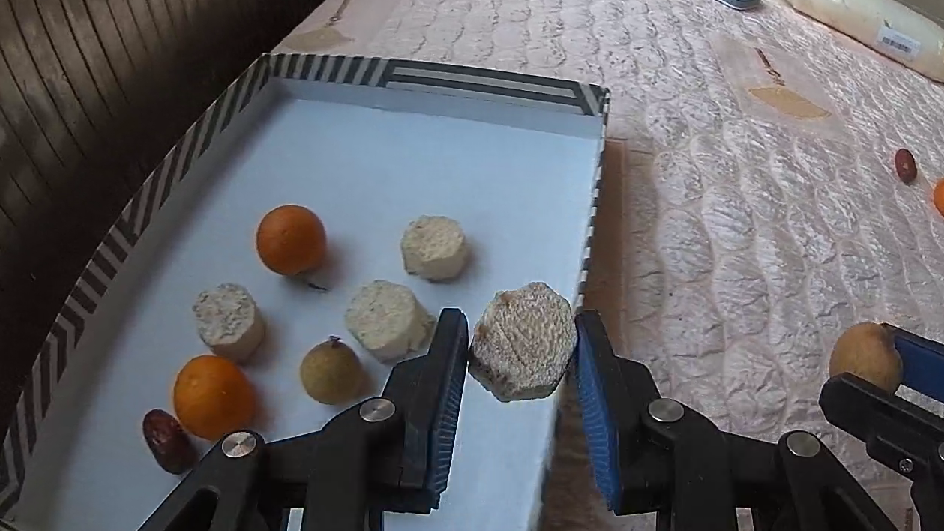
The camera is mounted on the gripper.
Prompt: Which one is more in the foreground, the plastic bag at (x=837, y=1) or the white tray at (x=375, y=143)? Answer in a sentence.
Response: Between the plastic bag at (x=837, y=1) and the white tray at (x=375, y=143), the one that comes first in depth is the white tray.

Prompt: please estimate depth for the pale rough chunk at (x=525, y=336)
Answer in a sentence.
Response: Measured from the camera, the pale rough chunk at (x=525, y=336) is 10.9cm away.

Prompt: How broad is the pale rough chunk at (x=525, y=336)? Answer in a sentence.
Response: To grasp the pale rough chunk at (x=525, y=336), the gripper must open about 2.4cm.

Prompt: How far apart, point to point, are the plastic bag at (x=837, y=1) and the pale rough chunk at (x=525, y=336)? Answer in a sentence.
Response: The 3D distance between the plastic bag at (x=837, y=1) and the pale rough chunk at (x=525, y=336) comes to 52.9cm.

